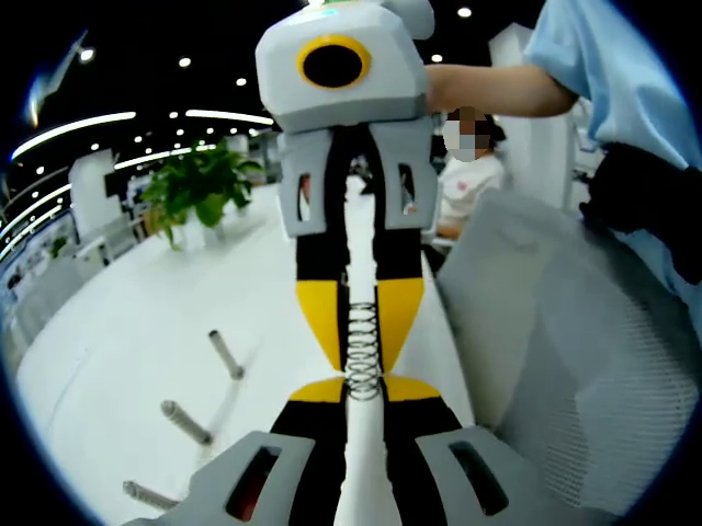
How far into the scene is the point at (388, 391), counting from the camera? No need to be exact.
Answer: 3in
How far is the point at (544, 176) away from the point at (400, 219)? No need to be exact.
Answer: 74in
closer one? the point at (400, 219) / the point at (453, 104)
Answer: the point at (400, 219)
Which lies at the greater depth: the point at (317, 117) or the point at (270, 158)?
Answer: the point at (270, 158)
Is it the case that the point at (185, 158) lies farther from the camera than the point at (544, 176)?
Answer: no
